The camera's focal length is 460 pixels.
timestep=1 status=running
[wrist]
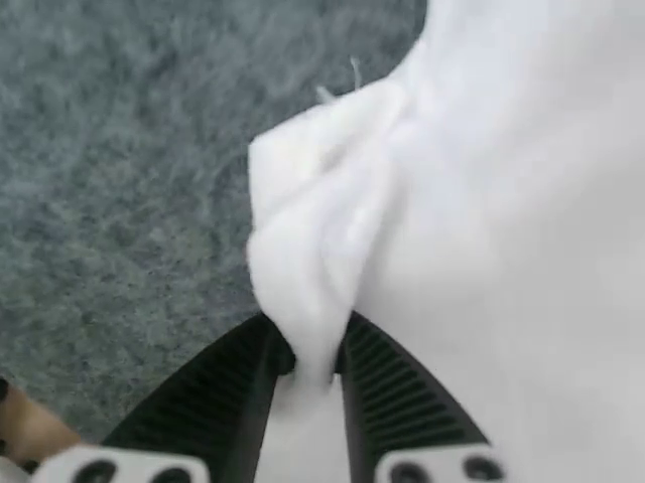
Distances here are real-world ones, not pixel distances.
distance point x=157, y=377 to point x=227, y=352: 5cm.
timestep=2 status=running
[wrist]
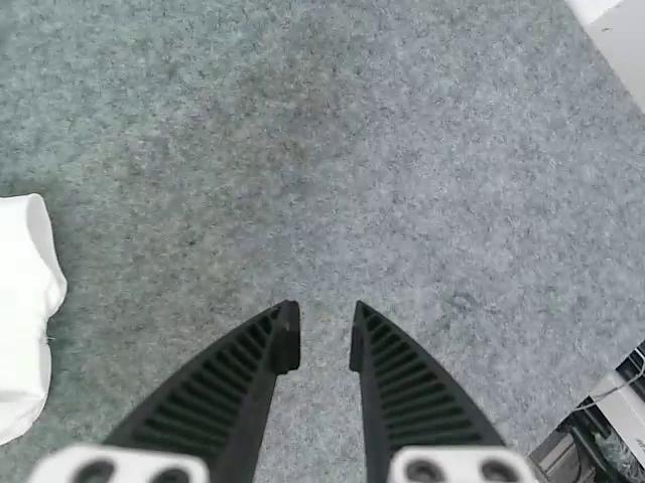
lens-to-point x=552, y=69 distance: 30cm.
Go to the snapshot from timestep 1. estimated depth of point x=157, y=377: 14cm.
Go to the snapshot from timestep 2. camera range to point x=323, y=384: 26cm.
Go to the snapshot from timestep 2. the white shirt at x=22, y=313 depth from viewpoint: 23cm.
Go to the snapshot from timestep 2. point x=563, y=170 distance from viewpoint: 29cm.
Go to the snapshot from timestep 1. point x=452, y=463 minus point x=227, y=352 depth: -3cm.
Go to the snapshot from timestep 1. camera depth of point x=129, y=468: 7cm.
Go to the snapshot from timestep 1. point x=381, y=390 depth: 10cm.
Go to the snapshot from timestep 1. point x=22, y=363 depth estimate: 14cm.
